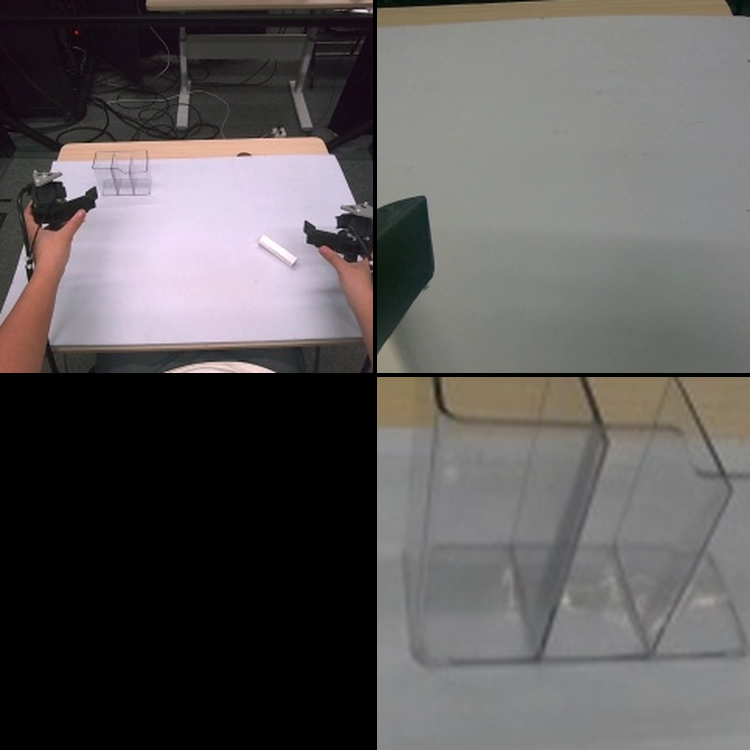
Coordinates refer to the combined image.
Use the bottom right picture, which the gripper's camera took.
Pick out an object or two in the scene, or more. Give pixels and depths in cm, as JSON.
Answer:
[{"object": "box", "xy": [619, 496], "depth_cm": 23.6}]

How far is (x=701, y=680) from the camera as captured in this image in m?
0.283

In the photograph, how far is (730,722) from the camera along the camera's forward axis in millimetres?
272

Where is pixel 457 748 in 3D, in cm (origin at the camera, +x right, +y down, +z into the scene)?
(-3.4, 5.9, 24.2)

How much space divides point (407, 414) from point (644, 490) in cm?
19.2

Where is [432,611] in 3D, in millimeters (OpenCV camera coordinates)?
(-43, 16, 251)

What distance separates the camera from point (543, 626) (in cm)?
26.2

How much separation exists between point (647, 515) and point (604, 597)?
1.50 inches

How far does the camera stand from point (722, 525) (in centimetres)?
24.5

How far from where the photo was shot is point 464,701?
25.5 centimetres

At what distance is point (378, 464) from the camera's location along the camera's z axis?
1.074ft

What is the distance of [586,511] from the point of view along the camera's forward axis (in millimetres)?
220

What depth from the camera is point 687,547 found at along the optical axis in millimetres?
251

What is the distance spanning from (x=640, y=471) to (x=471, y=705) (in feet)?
0.308

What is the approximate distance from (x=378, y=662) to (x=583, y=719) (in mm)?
72
